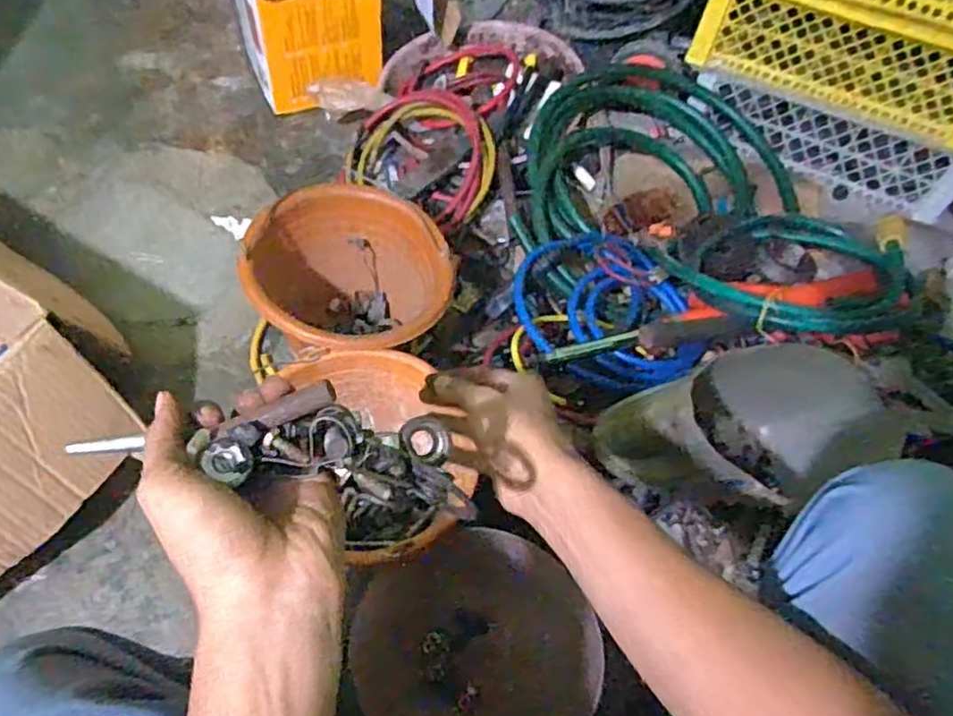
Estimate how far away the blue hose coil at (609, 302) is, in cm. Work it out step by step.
Opposite edges: (511, 304), (688, 304)
Actual size ≈ 22.8 cm
Apparent size = 688 - 511 = 177 px
Focal length ≈ 680 px
Distance = focal length × actual size / apparent size = 680 × 22.8 / 177 = 87.6 cm
